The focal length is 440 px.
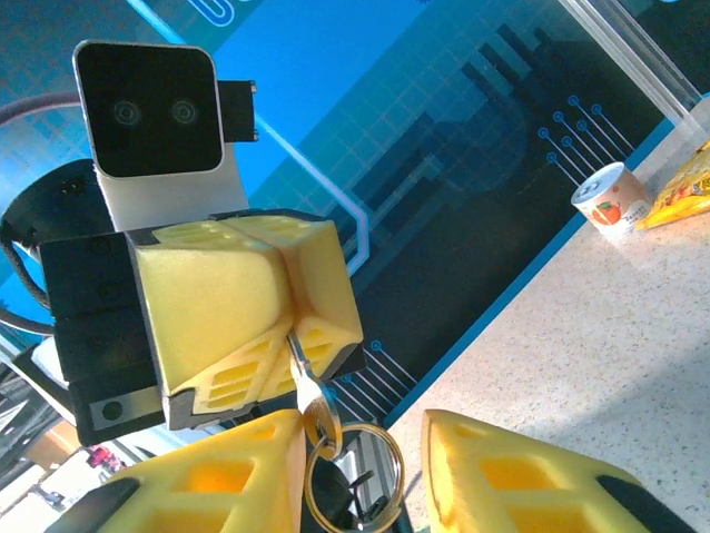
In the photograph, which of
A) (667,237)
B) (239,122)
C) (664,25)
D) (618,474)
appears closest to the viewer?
(618,474)

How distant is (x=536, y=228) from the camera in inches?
28.90

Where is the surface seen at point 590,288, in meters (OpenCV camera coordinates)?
(0.280, 0.026, 0.513)

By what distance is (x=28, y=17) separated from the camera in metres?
0.661

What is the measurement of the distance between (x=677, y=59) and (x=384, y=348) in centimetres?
65.8

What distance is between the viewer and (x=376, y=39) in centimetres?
69.9

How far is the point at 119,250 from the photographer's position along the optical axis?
143 millimetres

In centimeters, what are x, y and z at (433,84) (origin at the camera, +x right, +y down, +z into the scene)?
(12.8, -29.7, 70.8)

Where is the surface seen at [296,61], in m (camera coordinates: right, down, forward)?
(-0.093, -0.326, 0.693)

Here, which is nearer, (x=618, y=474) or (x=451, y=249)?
(x=618, y=474)

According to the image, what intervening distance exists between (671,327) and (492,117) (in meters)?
0.459

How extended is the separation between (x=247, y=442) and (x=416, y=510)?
45.5 cm

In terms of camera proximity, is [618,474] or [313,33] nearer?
[618,474]

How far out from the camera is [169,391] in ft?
0.306

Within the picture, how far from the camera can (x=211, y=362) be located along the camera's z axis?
8.9cm

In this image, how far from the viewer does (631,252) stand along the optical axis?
1.653 ft

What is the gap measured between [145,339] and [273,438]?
90 mm

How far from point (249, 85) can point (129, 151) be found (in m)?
0.050

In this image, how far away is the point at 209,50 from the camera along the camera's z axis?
68.3 cm

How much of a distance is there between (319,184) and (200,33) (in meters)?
0.298

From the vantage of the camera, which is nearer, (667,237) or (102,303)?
(102,303)

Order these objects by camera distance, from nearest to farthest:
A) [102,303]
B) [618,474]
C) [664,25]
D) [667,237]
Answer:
[618,474]
[102,303]
[667,237]
[664,25]

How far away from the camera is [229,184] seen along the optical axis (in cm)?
16.8
